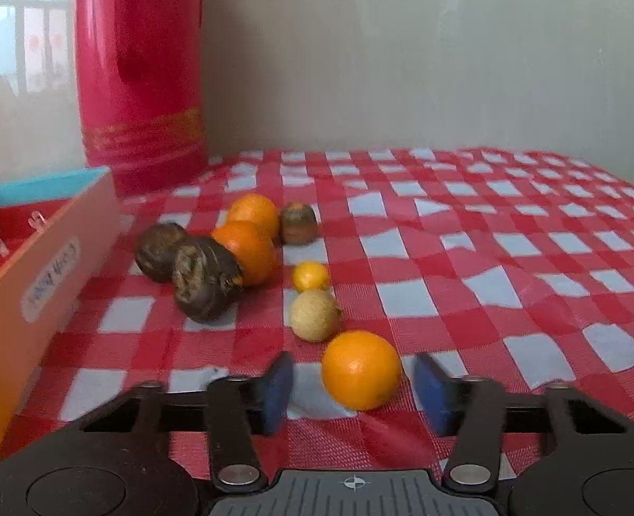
the depth at the orange seen at <361, 368>? Give it in inches. Reply in plain English.

It's about 5.6 inches away.

The point at <327, 114> is less than 46 inches from camera, true? Write 1 for yes and 0 for no.

1

Please report the distance between the lens and the box seen at <23, 292>. Give it in inches. Reply in plain English.

It's 6.3 inches away.

Depth check: is the point at <305, 90> in front of the tall red flask seen at <139, 54> from the camera's point of view? Write 1 for yes and 0 for no.

0

How much is the distance from the orange seen at <361, 368> to the point at <327, 114>? Give it in inches. Reply in plain English.

Approximately 16.6 inches.

How far off is the point at <511, 196> from whoever took this picture? Give it in inches. Reply in plain English.

It's about 14.3 inches away.

Between the point at <38, 312> and the point at <631, 107>, what's closest to the camera? Reply in plain English.

The point at <38, 312> is in front.

Say the depth of the point at <399, 5>. Give it in inches. Reply in plain English.

Roughly 17.0 inches.

